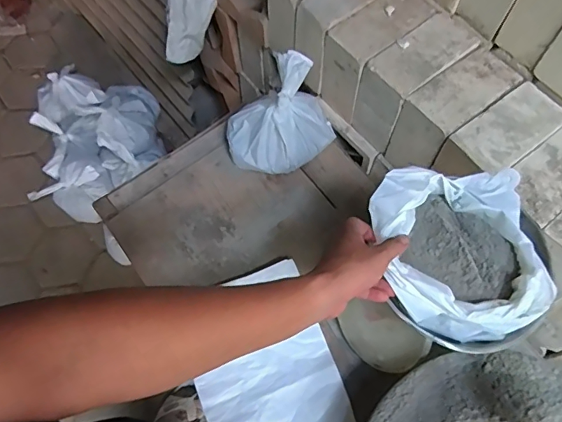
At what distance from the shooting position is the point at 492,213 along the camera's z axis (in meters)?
0.67

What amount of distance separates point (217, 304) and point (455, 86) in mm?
653

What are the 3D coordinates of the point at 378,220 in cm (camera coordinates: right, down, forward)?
(12.4, 1.2, 59.7)

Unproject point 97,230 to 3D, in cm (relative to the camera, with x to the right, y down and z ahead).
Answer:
(-62.1, 6.6, 159.8)

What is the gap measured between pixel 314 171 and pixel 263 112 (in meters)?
0.17

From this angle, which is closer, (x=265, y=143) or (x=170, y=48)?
(x=265, y=143)

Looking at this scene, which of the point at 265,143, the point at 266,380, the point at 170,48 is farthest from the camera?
the point at 170,48

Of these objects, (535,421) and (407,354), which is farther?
(407,354)

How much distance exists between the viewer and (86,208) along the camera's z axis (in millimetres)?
1570

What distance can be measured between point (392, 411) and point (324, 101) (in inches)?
26.69

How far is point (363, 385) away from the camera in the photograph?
844 mm

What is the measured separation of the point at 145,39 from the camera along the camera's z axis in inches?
67.40

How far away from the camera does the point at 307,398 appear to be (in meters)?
0.83

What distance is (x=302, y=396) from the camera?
32.74 inches

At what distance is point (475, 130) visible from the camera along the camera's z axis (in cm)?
80.7

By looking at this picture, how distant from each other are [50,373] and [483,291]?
1.654ft

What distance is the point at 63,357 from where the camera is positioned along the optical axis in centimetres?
30.8

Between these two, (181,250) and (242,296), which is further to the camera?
(181,250)

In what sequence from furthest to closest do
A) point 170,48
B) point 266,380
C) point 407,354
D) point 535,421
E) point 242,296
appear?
point 170,48 > point 266,380 > point 407,354 > point 535,421 > point 242,296

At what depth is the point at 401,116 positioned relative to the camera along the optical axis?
87.7cm

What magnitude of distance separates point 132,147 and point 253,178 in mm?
668

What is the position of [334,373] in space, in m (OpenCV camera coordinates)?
(0.096, 0.293, 0.851)

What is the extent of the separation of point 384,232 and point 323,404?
397 millimetres
